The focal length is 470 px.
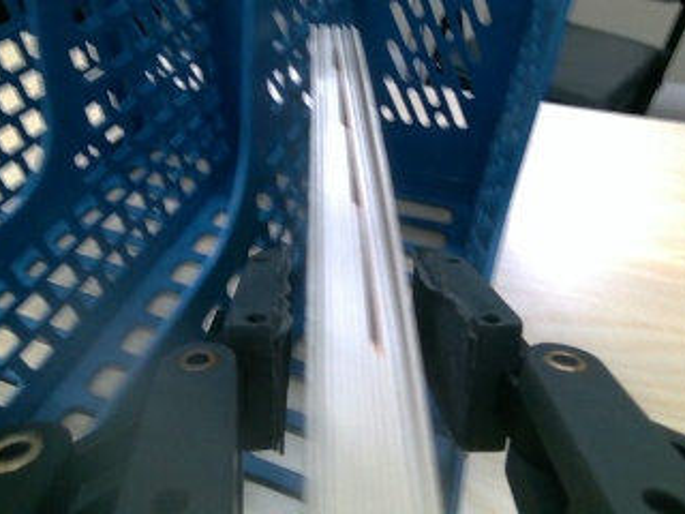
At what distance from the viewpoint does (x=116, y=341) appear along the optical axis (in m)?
0.22

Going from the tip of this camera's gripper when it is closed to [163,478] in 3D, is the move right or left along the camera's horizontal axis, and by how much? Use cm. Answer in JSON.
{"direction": "left", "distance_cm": 2.0}

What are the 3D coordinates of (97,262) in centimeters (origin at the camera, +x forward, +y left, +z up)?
(21.1, 11.5, -0.3)

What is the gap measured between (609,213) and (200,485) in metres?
0.32

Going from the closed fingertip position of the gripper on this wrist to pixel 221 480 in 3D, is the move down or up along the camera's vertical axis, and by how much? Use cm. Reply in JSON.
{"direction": "down", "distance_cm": 1.7}

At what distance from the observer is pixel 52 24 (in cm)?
15.8

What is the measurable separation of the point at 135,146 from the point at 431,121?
16.2 cm

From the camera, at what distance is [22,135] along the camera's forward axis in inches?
9.61

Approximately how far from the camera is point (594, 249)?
0.28 metres

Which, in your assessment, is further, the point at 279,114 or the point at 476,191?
the point at 476,191

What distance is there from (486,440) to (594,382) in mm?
21

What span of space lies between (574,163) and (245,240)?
272 millimetres

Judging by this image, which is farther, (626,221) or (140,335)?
(626,221)

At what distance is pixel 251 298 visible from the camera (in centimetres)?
8.3

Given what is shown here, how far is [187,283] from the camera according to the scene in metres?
0.25

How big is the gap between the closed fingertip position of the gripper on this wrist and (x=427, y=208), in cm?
19.7

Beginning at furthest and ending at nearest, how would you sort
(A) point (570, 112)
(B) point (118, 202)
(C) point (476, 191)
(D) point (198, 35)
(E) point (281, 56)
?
(A) point (570, 112), (C) point (476, 191), (D) point (198, 35), (B) point (118, 202), (E) point (281, 56)

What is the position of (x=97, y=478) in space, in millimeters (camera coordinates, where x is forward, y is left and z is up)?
(58, 32, -29)

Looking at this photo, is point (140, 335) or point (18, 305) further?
point (140, 335)

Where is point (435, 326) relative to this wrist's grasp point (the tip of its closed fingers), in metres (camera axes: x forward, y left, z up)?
(-0.023, -0.016, -0.007)

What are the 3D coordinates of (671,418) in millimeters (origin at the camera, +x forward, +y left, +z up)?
(211, -142, -70)

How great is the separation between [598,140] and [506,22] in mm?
179

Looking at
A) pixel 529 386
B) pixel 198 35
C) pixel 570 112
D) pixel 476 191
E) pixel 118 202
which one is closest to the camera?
pixel 529 386

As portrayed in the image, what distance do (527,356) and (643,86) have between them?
1128mm

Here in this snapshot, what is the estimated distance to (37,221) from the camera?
17.3cm

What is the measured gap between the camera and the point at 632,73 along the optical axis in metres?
0.95

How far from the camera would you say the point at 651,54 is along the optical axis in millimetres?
1011
